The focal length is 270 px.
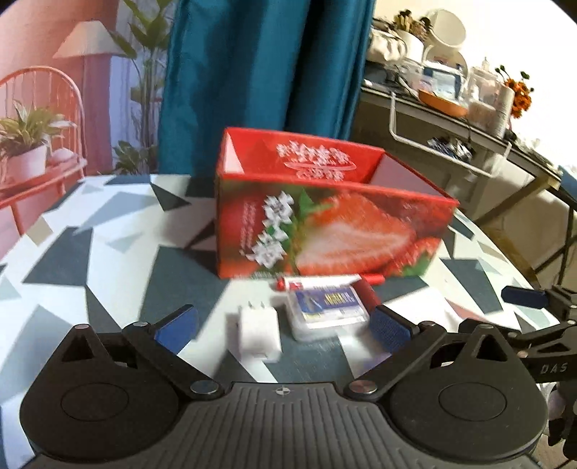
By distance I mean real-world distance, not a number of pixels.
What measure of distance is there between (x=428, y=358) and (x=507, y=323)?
0.388 metres

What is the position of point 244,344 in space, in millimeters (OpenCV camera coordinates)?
(-34, 86, 216)

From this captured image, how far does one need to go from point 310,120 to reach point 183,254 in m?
0.379

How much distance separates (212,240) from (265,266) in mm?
105

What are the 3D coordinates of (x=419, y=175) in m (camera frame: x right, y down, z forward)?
(0.215, -0.106, 0.380)

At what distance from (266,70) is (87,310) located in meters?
0.464

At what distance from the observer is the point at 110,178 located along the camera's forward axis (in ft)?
1.618

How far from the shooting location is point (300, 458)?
0.038 meters

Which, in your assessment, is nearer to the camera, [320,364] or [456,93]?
[320,364]

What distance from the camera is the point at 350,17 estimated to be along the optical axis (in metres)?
0.380

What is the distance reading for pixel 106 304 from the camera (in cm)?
23.8

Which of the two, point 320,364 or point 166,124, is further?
point 166,124

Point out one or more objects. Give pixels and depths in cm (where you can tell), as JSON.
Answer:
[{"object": "wire basket", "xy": [451, 144]}, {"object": "red strawberry-print box", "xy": [332, 213], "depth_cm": 27.7}, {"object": "red-capped white tube", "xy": [317, 283]}, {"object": "white plug adapter", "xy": [258, 334], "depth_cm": 22.6}, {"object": "patterned table", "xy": [90, 245], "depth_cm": 30.7}, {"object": "blue label", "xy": [326, 305], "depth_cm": 26.4}]

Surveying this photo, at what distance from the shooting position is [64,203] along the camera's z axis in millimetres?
384

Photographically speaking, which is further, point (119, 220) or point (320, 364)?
point (119, 220)

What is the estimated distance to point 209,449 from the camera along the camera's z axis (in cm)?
3.9

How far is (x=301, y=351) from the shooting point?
24.2cm

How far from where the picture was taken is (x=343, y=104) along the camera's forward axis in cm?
54.1
